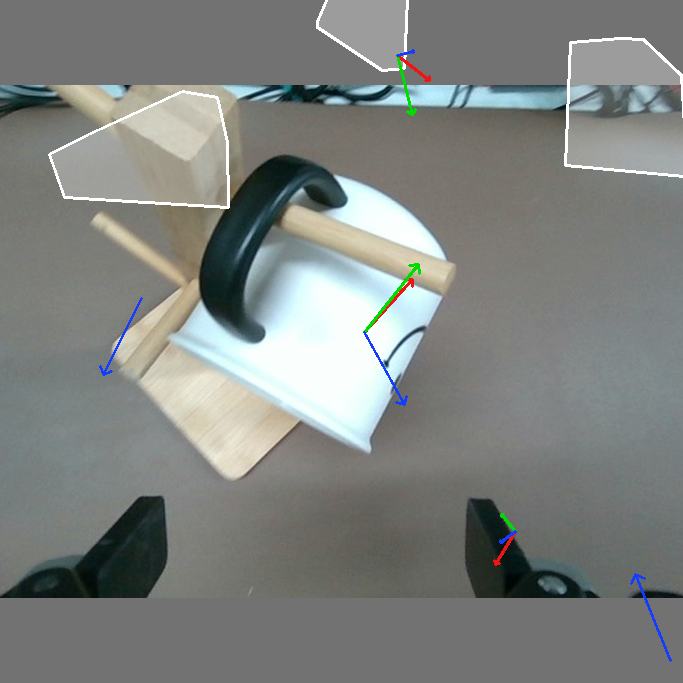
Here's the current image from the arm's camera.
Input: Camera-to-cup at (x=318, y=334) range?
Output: I'd say 0.179 m.
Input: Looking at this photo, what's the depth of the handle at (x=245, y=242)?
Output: The handle at (x=245, y=242) sits about 0.146 m away.
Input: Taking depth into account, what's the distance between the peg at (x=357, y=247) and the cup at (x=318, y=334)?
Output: 0.041 m
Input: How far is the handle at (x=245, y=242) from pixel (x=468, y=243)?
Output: Just about 0.411 m.
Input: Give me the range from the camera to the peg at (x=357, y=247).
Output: Its depth is about 0.148 m.
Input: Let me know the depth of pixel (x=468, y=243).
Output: Maybe 0.519 m.
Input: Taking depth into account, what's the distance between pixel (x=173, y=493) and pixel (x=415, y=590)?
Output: Somewhere around 0.222 m.
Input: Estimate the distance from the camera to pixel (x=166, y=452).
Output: Estimated at 0.437 m.
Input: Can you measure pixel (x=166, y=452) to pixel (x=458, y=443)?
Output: They're about 0.258 m apart.
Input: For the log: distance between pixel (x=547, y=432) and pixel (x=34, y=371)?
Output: ~0.465 m
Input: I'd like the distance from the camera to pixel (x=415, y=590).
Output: Pixel (x=415, y=590) sits about 0.437 m away.
